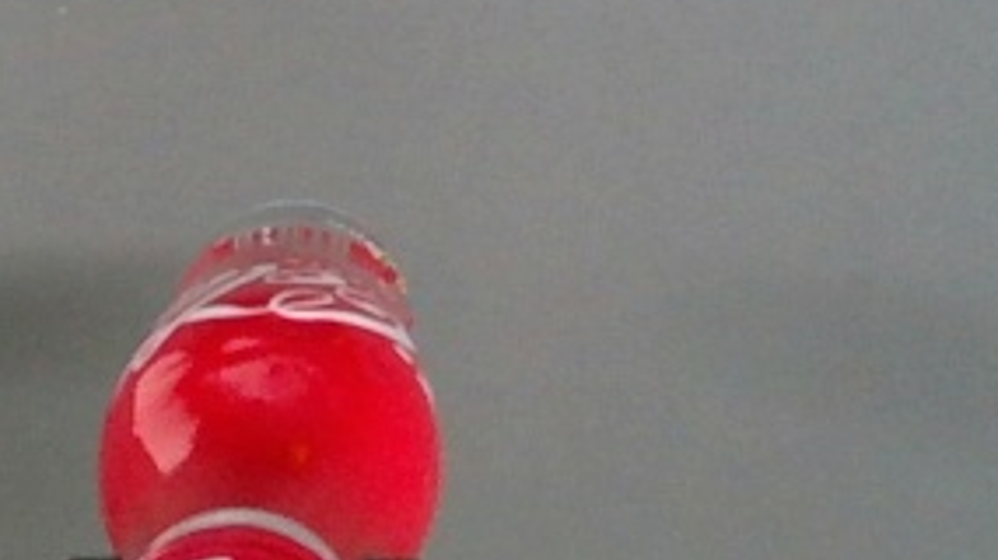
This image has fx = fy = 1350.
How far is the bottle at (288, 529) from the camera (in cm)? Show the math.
True size: about 4.3 cm
Endpoints: (108, 524), (426, 534)
Size in pixels = sqrt((426 - 108)^2 + (534 - 524)^2) = 318 px
Distance from the camera = focal length * true size / size in pixels = 1350 * 4.3 / 318 = 18.3 cm
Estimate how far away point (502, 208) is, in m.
0.57
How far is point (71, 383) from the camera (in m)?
0.59
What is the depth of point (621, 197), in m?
0.57
